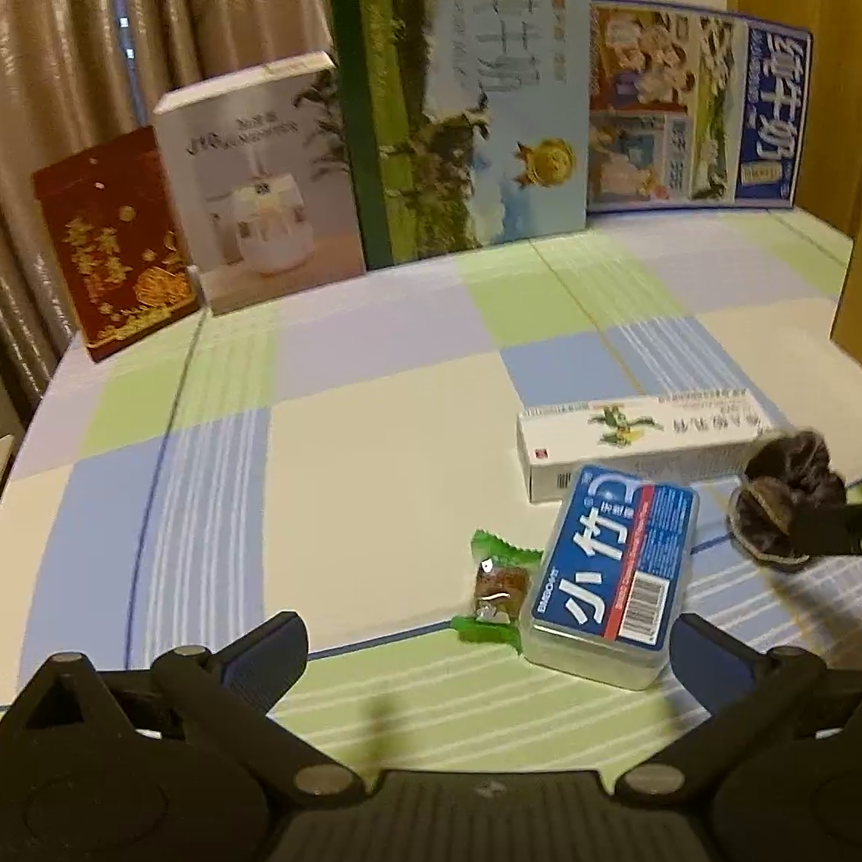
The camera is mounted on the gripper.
Q1. For a narrow frame that holds only half the photo, left or right, which half should go in so the white carton at (695, 435) is included?
A1. right

Q2. Between saying the white carton at (695, 435) is on the photo's right and saying it is on the photo's left, which is accurate, the second or the first?
A2. the first

